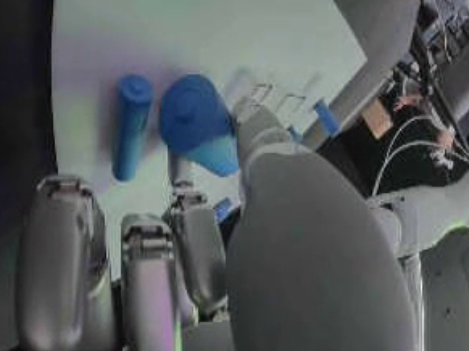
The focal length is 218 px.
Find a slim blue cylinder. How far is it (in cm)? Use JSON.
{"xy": [131, 126], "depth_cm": 8.5}
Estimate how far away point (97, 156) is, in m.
0.105
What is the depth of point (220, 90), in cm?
13.4
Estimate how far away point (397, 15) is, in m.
0.220
